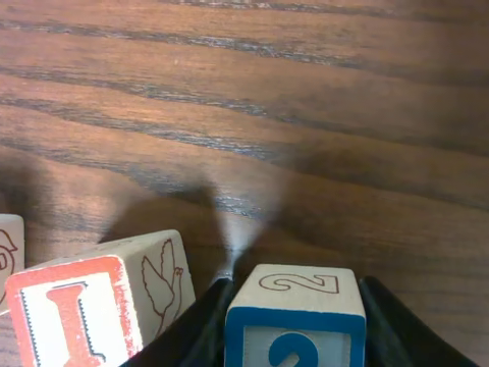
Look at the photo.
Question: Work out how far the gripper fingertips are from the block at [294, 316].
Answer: 2.7 cm

